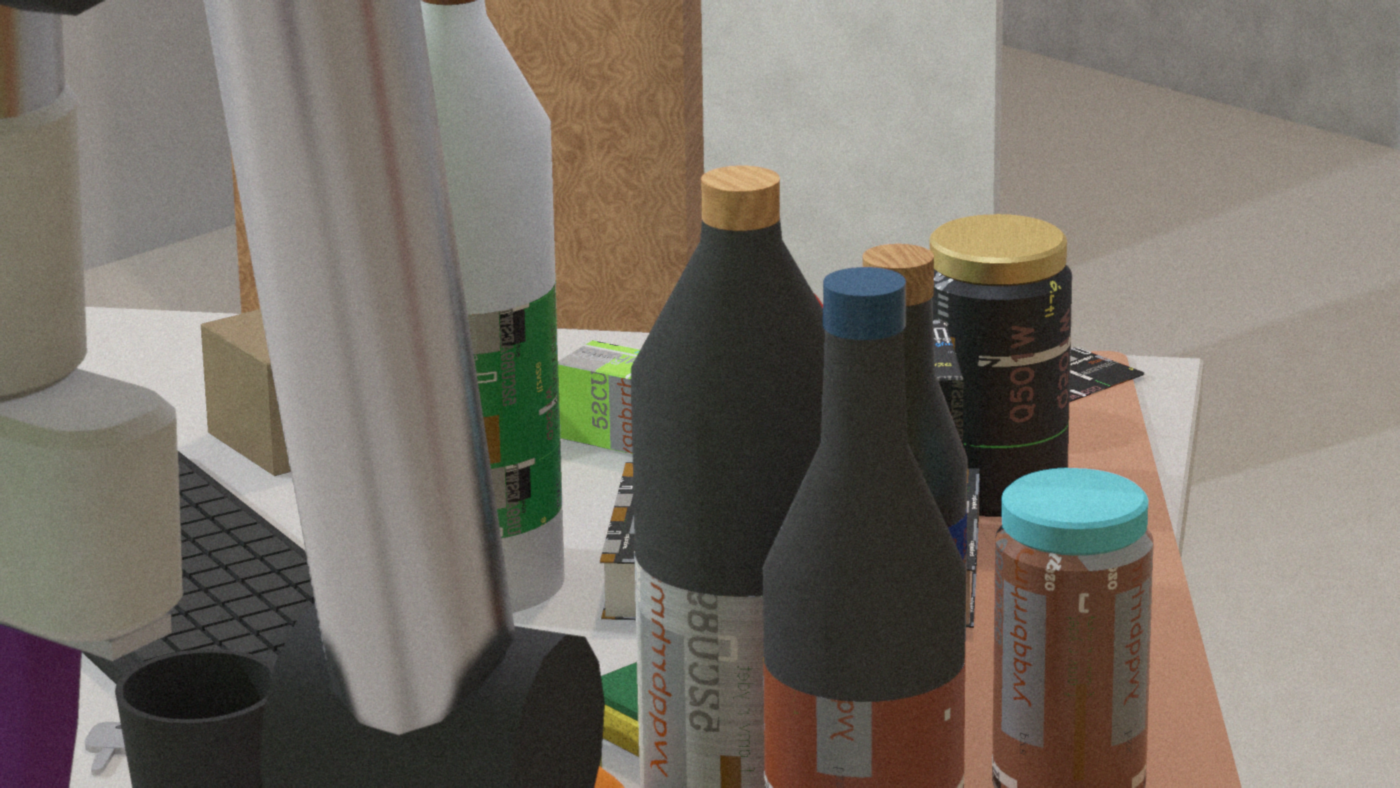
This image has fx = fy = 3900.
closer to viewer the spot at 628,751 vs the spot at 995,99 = the spot at 628,751
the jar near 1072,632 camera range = 162 centimetres
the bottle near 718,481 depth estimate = 149 centimetres
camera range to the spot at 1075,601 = 161 centimetres
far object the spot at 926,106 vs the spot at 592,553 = the spot at 926,106
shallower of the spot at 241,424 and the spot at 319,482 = the spot at 319,482
